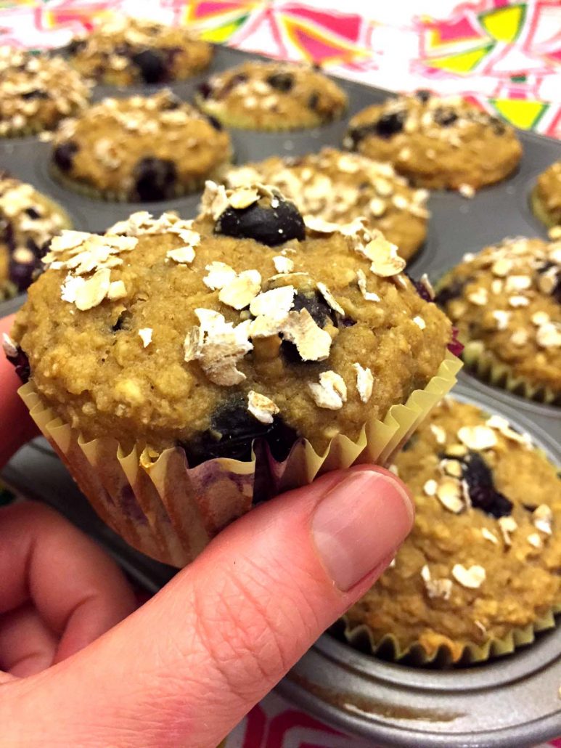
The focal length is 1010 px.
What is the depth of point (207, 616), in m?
0.150
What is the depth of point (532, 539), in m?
0.201
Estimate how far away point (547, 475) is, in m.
0.216
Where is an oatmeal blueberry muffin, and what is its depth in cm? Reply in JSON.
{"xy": [223, 358], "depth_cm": 15.0}
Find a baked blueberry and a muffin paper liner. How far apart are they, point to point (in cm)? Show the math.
Baked blueberry: at (238, 435), depth ≈ 15.0 cm
Muffin paper liner: at (216, 484), depth ≈ 15.6 cm
Offset in the image plane ≈ 0.9 cm
Depth offset = 15.6 - 15.0 = 0.6 cm
Distance = √(offset in the image plane² + depth offset²) = √(0.9² + 0.6²) = 1.1 cm
